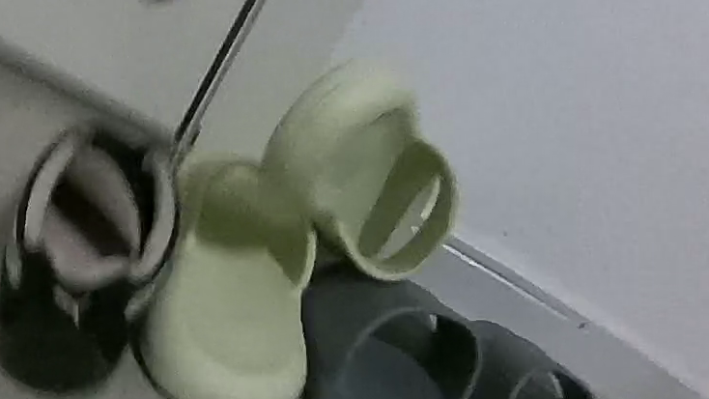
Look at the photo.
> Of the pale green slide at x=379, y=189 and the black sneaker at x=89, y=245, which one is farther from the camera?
pale green slide
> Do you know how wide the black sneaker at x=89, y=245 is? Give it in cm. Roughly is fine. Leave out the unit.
8
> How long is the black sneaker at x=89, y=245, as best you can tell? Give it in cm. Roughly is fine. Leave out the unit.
14
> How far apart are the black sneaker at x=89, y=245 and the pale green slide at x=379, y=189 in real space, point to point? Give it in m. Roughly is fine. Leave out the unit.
0.22
